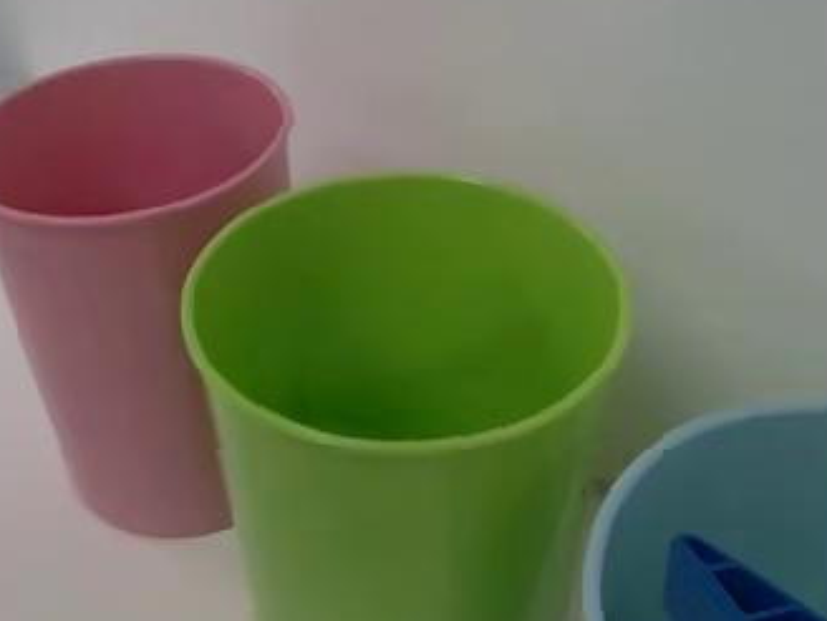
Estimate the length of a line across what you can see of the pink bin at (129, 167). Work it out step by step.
True size ≈ 23.5 cm
Edges: (69, 470), (141, 57)
Size in pixels = sqrt((141 - 69)^2 + (470 - 57)^2) = 419 px
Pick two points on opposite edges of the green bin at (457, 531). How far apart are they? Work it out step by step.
True size ≈ 14.1 cm
Edges: (236, 512), (596, 424)
Size in pixels = sqrt((596 - 236)^2 + (512 - 424)^2) = 371 px
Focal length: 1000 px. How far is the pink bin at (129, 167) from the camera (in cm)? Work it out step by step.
Distance from the camera = focal length * true size / size in pixels = 1000 * 23.5 / 419 = 56.1 cm
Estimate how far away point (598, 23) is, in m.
0.437
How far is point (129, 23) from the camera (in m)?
0.786
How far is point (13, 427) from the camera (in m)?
0.645
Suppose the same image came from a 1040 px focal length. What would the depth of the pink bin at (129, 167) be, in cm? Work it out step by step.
Distance from the camera = focal length * true size / size in pixels = 1040 * 23.5 / 419 = 58.3 cm
